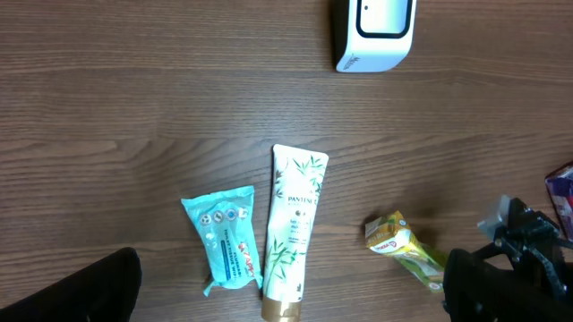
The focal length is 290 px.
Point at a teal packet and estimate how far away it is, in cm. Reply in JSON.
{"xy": [219, 210], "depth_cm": 34.4}
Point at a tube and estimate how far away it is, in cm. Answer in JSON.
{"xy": [299, 164], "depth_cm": 37.4}
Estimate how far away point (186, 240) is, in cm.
36.1
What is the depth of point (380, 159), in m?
0.420
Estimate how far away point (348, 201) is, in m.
0.407
